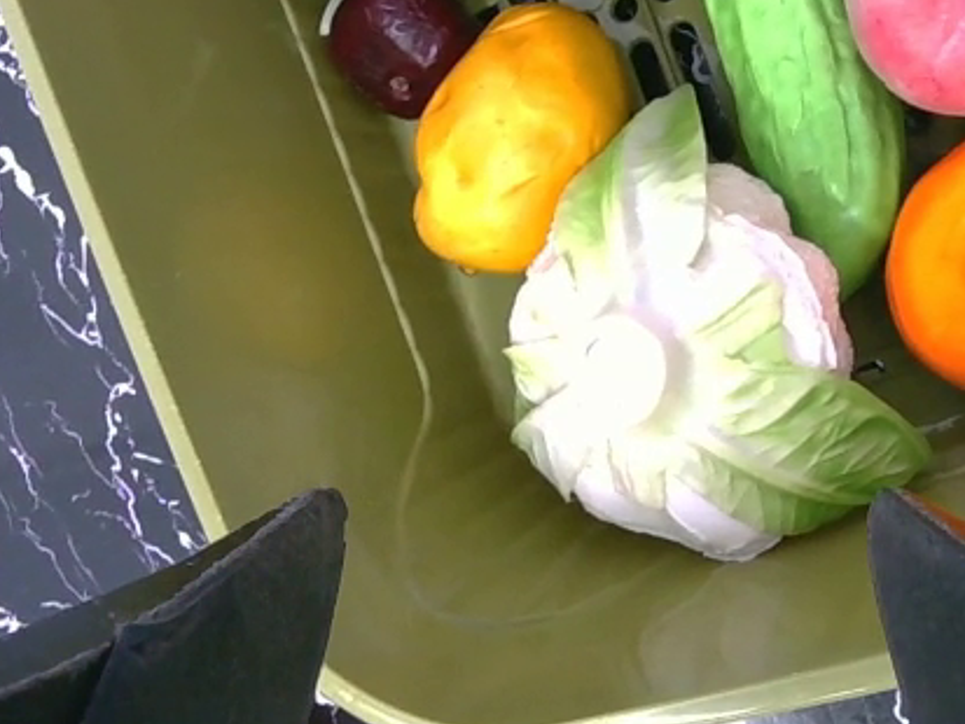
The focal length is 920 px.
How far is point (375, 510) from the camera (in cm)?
27.9
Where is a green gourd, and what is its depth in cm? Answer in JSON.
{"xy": [795, 40], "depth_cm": 26.4}
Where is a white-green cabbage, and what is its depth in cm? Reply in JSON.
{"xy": [676, 337], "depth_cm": 25.0}
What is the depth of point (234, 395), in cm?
24.6
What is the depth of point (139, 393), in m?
0.448
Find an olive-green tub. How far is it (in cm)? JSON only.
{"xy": [281, 290], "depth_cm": 27.4}
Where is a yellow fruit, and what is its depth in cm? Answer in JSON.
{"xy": [512, 124], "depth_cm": 28.2}
